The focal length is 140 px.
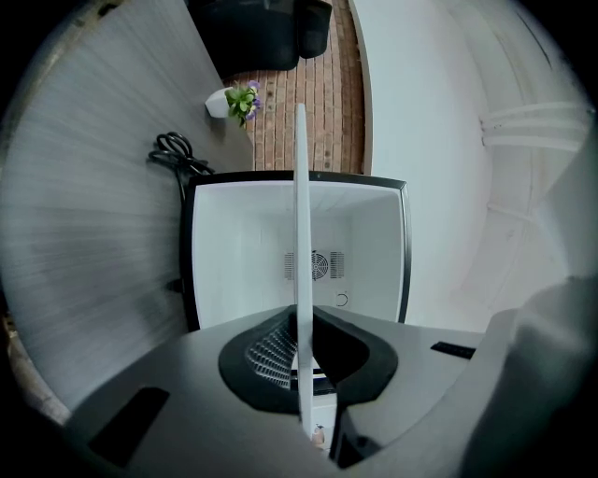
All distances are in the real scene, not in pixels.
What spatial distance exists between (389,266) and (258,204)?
13.35 inches

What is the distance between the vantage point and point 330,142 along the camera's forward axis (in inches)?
28.45

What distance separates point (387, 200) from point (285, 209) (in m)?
0.254

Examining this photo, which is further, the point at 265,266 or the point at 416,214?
the point at 416,214

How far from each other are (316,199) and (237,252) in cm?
28.1

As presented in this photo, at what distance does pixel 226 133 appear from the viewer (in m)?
0.380

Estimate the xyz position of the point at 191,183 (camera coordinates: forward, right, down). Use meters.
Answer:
(0.225, -0.211, -0.107)

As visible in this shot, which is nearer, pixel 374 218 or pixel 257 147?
pixel 374 218

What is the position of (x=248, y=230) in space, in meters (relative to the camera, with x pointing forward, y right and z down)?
(0.429, -0.162, -0.025)

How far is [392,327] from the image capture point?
0.065m

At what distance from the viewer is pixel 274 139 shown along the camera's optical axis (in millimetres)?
704

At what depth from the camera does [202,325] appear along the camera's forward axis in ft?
0.720

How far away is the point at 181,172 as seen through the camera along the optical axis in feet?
0.709

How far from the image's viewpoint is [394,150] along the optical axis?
2.063 feet

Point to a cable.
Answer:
[176, 154]

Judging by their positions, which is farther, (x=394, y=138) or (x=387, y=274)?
(x=394, y=138)

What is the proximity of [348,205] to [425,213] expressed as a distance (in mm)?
822

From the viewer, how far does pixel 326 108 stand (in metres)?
0.648
